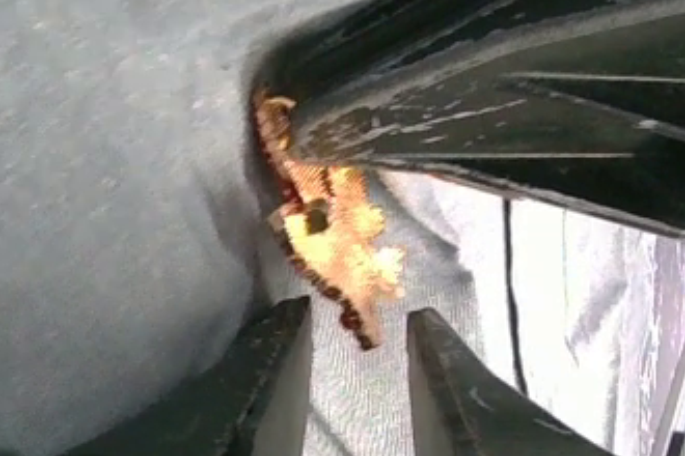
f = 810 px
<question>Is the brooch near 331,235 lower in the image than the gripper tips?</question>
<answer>No.</answer>
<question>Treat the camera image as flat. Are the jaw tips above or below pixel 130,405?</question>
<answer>Above.</answer>
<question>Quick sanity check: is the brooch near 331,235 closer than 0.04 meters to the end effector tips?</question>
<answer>Yes.</answer>
